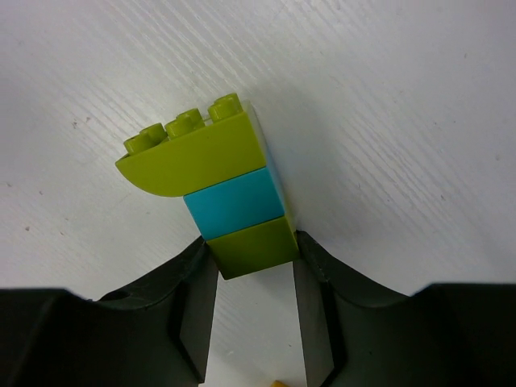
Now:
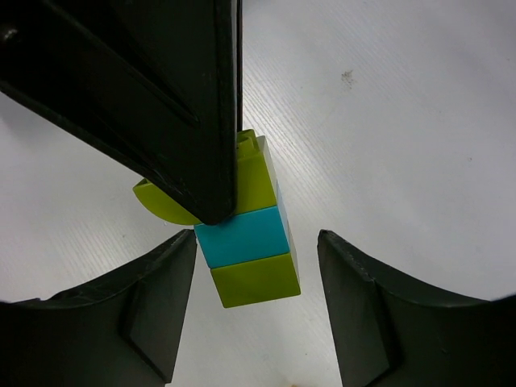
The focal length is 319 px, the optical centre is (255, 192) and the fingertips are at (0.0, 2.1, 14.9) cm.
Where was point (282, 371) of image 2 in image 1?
[262, 365]
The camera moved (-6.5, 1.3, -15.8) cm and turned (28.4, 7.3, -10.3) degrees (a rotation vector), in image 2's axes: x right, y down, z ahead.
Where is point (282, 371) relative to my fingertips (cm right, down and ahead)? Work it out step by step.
In image 1: (262, 365)
Lens distortion: small
Without the rotation = (262, 365) rotated by (-28.4, -7.3, 10.3) degrees = (141, 679)
Disparity in y = 679 - 371 = 308 px
Pixels from centre = 679 - 192 = 487 px
Depth = (focal length × move down - pixels from centre × move ahead) / disparity = (319 × 1.3 - 487 × (-15.8)) / 308 = (414.7 - (-7694.6)) / 308 = 8109.3 / 308 = 26.3 cm
Right of the camera ≈ 2.3 cm
Down from the camera ≈ 14.9 cm
Offset = (right, down, depth) - fingertips = (2.3, 14.9, 26.3) - (0.0, 2.1, 14.9) = (2.3, 12.8, 11.4) cm
Would closing now pinch that exact spot? no
